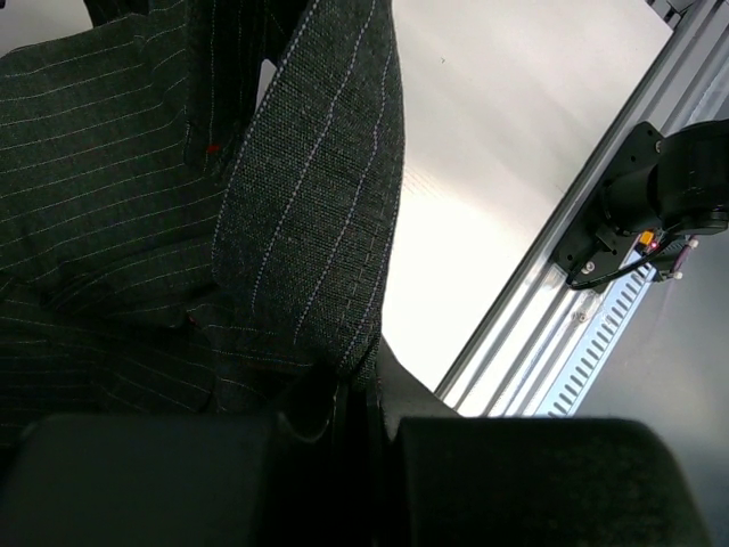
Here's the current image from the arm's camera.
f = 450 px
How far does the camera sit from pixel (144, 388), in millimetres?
around 292 millimetres
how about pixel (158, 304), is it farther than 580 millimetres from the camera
nope
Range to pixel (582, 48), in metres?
around 0.489 metres
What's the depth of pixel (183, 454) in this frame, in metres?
around 0.032 metres
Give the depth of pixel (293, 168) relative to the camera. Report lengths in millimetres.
around 100 millimetres
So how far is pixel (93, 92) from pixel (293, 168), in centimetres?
around 25.3 centimetres
